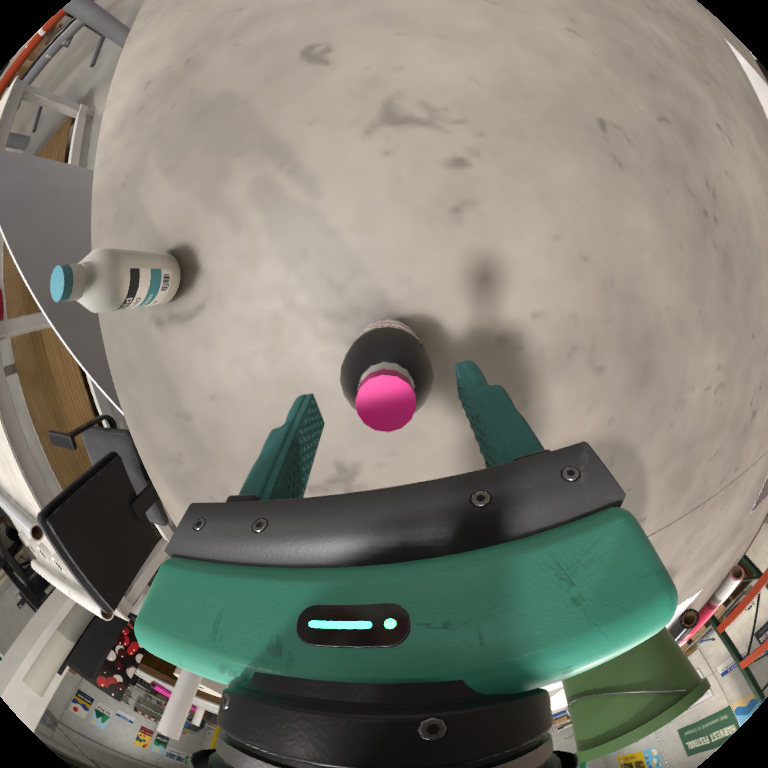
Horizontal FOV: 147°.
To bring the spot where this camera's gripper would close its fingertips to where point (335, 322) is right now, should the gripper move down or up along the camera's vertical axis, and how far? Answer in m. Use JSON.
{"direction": "up", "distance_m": 0.062}

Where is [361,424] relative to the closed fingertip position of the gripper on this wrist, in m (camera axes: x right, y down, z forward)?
(-0.024, 0.035, 0.142)

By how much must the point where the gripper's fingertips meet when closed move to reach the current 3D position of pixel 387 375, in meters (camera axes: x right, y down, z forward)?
(0.000, -0.009, -0.021)

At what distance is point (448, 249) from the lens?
0.802 feet

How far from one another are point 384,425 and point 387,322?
0.344ft

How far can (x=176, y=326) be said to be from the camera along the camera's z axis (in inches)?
10.53

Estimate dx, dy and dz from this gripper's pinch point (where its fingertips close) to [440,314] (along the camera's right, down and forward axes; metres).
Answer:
(0.050, -0.068, 0.109)

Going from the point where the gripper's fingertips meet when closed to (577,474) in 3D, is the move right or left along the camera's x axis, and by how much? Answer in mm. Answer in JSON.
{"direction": "right", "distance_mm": 40}

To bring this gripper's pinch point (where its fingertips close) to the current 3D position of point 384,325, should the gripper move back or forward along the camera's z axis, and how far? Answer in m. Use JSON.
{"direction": "forward", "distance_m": 0.048}

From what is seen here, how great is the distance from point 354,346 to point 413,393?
0.054 meters

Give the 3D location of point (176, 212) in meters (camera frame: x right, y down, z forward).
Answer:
(-0.224, -0.186, 0.230)

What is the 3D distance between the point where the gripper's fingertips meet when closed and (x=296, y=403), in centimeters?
4.6

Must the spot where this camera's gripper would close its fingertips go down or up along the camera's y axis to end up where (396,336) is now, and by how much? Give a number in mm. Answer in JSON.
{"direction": "up", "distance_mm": 32}

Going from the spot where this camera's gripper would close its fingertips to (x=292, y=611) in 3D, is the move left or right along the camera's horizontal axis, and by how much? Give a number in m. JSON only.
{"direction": "left", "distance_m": 0.017}

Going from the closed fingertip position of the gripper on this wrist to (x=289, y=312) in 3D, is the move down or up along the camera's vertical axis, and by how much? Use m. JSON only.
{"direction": "up", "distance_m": 0.072}

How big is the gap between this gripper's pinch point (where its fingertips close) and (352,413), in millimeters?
144

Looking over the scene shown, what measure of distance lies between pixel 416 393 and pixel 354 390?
34mm

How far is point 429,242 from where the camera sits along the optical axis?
243 millimetres

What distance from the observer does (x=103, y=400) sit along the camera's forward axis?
116.3cm

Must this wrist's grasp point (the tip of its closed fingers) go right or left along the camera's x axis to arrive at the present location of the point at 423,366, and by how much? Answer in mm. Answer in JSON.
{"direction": "right", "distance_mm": 21}
